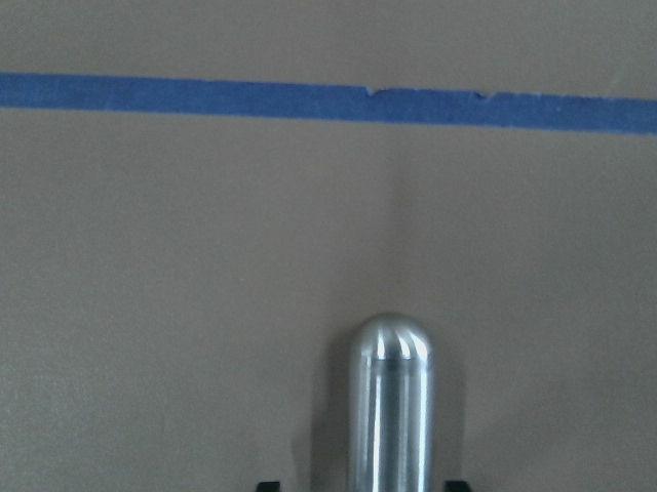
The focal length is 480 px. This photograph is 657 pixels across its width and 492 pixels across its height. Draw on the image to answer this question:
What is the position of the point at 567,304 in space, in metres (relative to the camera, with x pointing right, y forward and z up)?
(0.074, 0.148, -0.017)

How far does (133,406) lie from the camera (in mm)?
156

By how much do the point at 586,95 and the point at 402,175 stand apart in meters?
0.057

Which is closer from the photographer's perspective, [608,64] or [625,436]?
[608,64]

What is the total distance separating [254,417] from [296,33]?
0.119 metres

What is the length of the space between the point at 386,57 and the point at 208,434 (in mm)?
130

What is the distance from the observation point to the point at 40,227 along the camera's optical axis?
14.5 cm

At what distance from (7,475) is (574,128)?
8.41 inches

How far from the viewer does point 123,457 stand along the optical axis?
0.522ft

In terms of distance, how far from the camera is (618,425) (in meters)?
0.155

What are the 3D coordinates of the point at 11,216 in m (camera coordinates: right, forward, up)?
(-0.097, 0.145, 0.010)

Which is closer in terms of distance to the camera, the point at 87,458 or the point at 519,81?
the point at 519,81

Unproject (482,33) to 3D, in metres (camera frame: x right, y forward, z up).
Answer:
(0.043, 0.134, 0.061)

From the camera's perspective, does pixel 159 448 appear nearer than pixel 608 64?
No

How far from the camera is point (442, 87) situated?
0.136 meters

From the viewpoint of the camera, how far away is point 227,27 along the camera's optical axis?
0.134 m

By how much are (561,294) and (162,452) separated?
138 millimetres

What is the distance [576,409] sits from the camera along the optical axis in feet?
0.505

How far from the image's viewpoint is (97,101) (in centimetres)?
13.8

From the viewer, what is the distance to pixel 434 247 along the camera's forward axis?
0.145 meters
